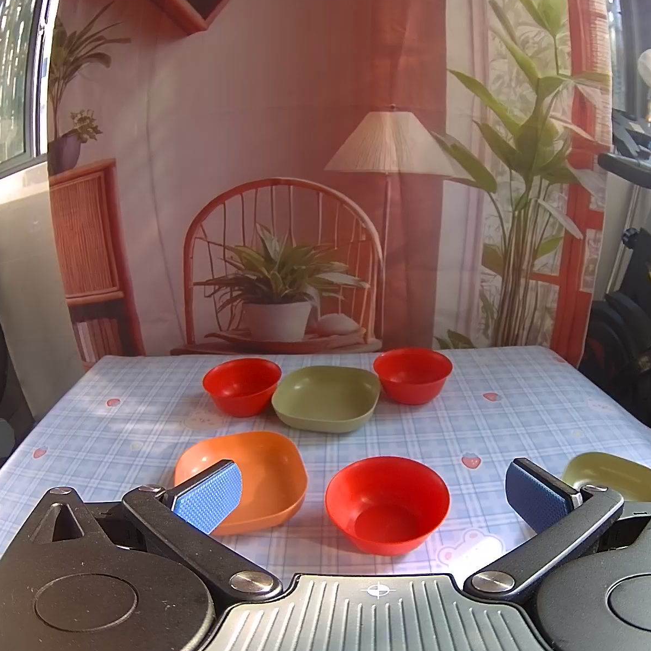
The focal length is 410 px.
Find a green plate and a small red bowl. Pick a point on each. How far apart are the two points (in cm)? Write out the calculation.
Green plate: at (330, 399), depth ≈ 61.1 cm
Small red bowl: at (256, 375), depth ≈ 62.4 cm
Difference in the image plane ≈ 12.3 cm
Depth difference = 62.4 - 61.1 = 1.3 cm
Straight-line distance = √(difference in the image plane² + depth difference²) = √(12.3² + 1.3²) = 12.4 cm
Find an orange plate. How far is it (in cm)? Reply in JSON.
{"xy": [269, 461], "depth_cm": 48.1}
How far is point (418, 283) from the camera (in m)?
0.849
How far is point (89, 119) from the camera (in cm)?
57.8
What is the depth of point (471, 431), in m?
0.555
